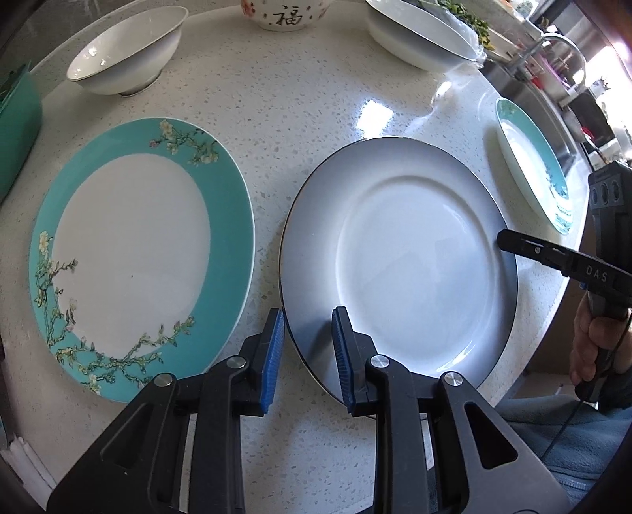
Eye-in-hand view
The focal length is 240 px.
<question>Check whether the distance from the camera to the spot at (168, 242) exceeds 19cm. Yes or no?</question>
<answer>No.</answer>
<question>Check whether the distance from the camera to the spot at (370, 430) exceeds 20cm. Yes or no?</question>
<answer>No.</answer>
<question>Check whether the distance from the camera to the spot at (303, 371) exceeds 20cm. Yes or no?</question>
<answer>No.</answer>
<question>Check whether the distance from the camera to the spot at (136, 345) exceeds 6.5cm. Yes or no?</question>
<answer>Yes.</answer>
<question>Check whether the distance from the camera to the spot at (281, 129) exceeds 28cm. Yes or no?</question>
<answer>No.</answer>
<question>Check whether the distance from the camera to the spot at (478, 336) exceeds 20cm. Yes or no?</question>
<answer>No.</answer>
